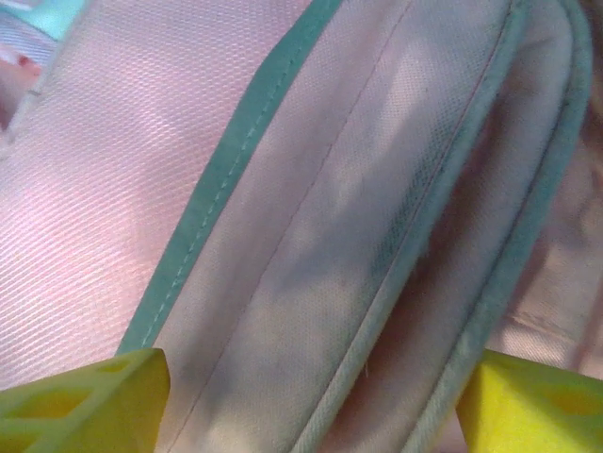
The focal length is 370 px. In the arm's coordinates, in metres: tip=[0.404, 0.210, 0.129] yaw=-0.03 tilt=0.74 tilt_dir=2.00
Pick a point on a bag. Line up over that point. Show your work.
Bag: pixel (350, 189)
Spot straight below the gripper: (308, 367)
Error right in the image: about 0.015 m
Error up in the image: about 0.042 m
Image right, in the arm's axes = (cos(yaw), sin(yaw)) = (cos(-0.03), sin(-0.03)) = (1.000, -0.030)
Image up, in the arm's axes = (-sin(yaw), cos(yaw)) = (0.030, 1.000)
Move = error right * image right + error up * image up = 0.015 * (1.000, -0.030) + 0.042 * (0.030, 1.000) = (0.016, 0.042) m
Target = tip + move = (0.404, 0.210) + (0.016, 0.042) = (0.420, 0.252) m
Length of the move = sqrt(0.016^2 + 0.042^2) = 0.045 m
Lined up to begin with (within 0.02 m)? 0.045 >= 0.02, so no
